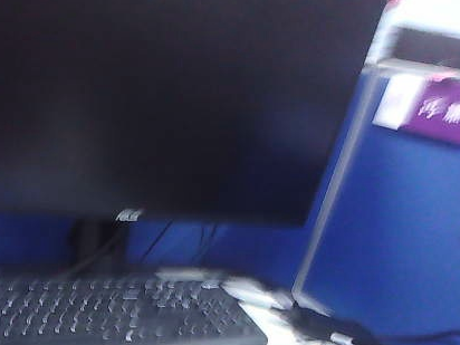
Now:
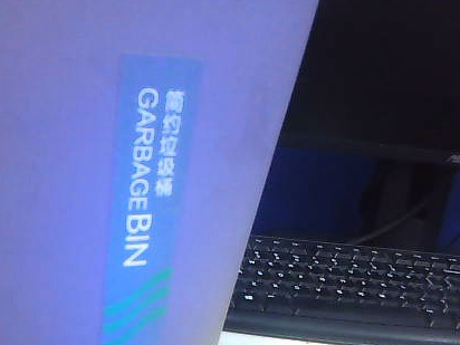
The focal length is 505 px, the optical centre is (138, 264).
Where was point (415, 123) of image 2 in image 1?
[89, 193]
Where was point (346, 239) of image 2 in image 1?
[58, 271]
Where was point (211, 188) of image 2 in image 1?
out of view
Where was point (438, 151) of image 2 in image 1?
[109, 212]
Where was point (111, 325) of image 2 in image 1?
out of view
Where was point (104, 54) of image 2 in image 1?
out of view
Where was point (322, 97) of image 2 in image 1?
[14, 177]
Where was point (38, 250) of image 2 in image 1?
out of view
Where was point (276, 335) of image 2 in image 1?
out of view
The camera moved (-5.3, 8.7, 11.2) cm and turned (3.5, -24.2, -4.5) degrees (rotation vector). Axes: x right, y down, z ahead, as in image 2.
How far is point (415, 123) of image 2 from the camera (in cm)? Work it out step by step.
Match in image 1: (89, 193)
Lens distortion: small
Corrected for the turn = (89, 193) rotated by (-3.5, 24.2, 4.5) degrees = (313, 227)
Disparity in y = 227 - 123 = 104 px
Pixels from centre = 227 - 264 = -37 px
Depth = (focal length * move down - pixels from centre * move ahead) / disparity = (505 * 8.7 - (-37) * 11.2) / 104 = (4393.5 - (-414.4)) / 104 = 4807.9 / 104 = 46.2 cm
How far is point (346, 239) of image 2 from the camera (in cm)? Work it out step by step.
Match in image 1: (58, 271)
Lens distortion: small
Corrected for the turn = (58, 271) rotated by (-3.5, 24.2, 4.5) degrees = (274, 305)
Disparity in x = 274 - 346 = -72 px
Pixels from centre = 274 - 138 = 136 px
Depth = (focal length * move right - pixels from centre * move ahead) / disparity = (505 * (-5.3) - 136 * 11.2) / (-72) = (-2676.5 - 1523.2) / (-72) = -4199.7 / (-72) = 58.3 cm
